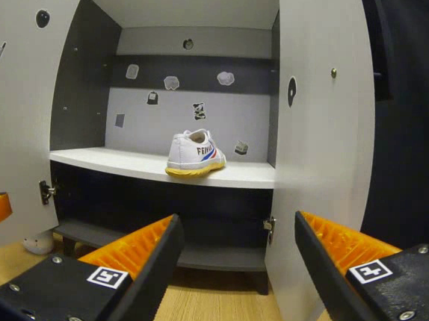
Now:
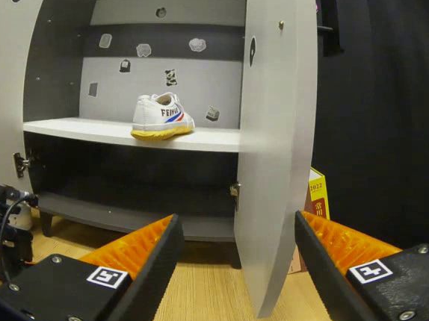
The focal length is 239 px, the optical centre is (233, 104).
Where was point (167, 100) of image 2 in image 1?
[200, 137]
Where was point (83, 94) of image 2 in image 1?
[109, 124]
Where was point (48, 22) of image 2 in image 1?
[73, 50]
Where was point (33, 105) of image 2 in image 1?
[59, 134]
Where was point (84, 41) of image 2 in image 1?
[111, 71]
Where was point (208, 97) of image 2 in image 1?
[237, 131]
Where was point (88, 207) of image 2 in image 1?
[116, 238]
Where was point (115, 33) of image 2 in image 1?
[142, 64]
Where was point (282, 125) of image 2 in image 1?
[334, 176]
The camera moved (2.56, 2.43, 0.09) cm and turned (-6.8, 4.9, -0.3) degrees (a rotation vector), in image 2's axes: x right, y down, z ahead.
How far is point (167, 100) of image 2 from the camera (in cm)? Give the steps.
Same point in image 1: (200, 137)
Lens distortion: too large to triangulate
Depth by eye: about 44.5 cm
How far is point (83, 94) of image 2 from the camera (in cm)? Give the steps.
Same point in image 1: (109, 124)
Lens distortion: too large to triangulate
Depth by eye: about 63.6 cm
